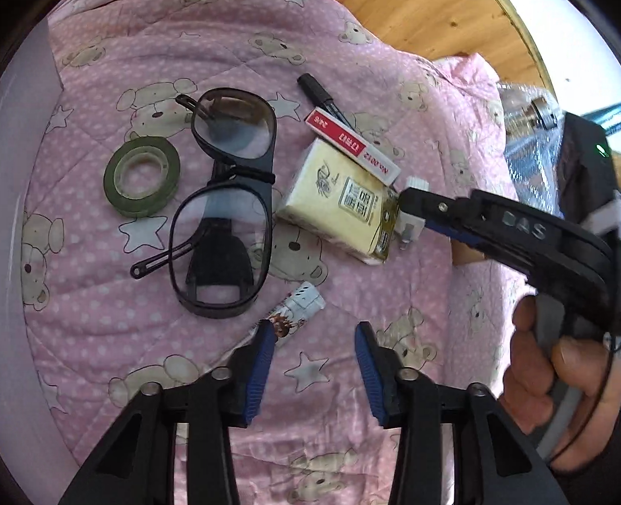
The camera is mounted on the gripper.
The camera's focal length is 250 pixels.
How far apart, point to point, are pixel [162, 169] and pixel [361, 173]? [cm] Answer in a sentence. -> The segment joining pixel [162, 169] and pixel [361, 173] has a length of 12.2 centimetres.
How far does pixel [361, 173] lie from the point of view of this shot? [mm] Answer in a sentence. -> The distance from the camera to pixel [361, 173] is 150 millimetres.
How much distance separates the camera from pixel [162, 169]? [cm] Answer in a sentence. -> The z-distance from the camera to pixel [162, 169] is 11.5 centimetres.
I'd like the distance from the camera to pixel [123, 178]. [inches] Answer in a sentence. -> The camera is separated from pixel [123, 178] by 4.1 inches.
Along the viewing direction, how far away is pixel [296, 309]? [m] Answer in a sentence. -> Along the camera's viewing axis, pixel [296, 309] is 0.138 metres out.
